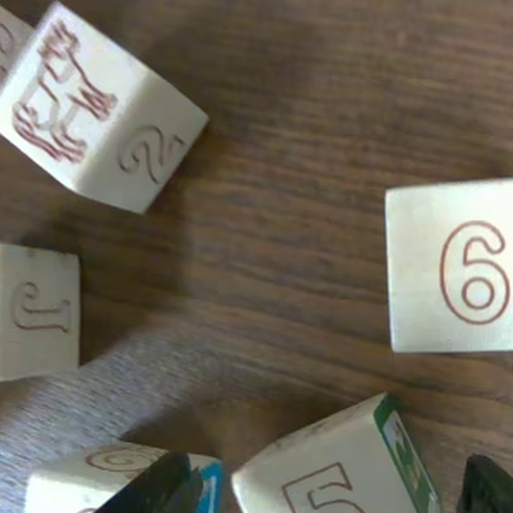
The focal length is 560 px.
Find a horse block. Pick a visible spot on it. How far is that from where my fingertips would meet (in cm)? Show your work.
Where the fingertips would meet: at (322, 482), depth ~ 9.5 cm
Horse block: at (97, 111), depth ~ 11.6 cm
Ahead = object depth - fingertip depth = 11.6 - 9.5 = 2.1 cm
Right of the fingertips ~ -4.7 cm
Down from the fingertips ~ -6.9 cm
Distance = sqrt(ahead**2 + right**2 + down**2) = sqrt(2.1**2 + (-4.7)**2 + (-6.9)**2) = 8.6 cm
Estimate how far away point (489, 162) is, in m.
0.13
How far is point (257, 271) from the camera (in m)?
0.14
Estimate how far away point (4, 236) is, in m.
0.15
